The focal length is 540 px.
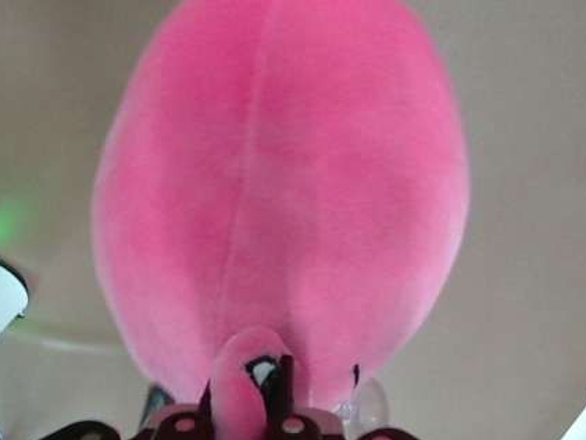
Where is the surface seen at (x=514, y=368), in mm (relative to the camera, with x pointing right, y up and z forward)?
(357, -239, 874)

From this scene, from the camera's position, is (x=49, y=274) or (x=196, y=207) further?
(x=49, y=274)

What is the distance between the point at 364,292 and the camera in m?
0.159

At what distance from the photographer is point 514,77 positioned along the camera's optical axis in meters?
0.537

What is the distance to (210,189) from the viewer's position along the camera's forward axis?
0.162m

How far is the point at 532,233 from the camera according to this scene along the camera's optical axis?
0.677 metres

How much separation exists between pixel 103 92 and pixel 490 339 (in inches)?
25.77

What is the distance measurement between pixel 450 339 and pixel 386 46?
2.371 feet

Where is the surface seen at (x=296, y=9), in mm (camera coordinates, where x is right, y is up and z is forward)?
(1, 77, 193)

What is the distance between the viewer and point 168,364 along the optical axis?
0.516ft

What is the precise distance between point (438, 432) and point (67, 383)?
0.742 m

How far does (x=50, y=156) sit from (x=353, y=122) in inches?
23.96

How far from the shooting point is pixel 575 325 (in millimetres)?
786

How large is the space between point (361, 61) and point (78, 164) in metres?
0.584

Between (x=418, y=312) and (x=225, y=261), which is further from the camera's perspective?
(x=418, y=312)

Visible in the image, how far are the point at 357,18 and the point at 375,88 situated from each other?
0.035 m

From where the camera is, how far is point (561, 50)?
1.686 feet

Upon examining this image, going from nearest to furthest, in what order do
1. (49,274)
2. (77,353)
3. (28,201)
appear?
(28,201)
(49,274)
(77,353)

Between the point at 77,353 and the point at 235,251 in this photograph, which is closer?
the point at 235,251

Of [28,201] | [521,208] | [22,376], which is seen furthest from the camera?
[22,376]

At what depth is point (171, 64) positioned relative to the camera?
180 millimetres

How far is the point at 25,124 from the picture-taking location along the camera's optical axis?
2.138 feet

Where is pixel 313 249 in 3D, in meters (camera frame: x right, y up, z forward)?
(0.006, -0.008, 0.156)
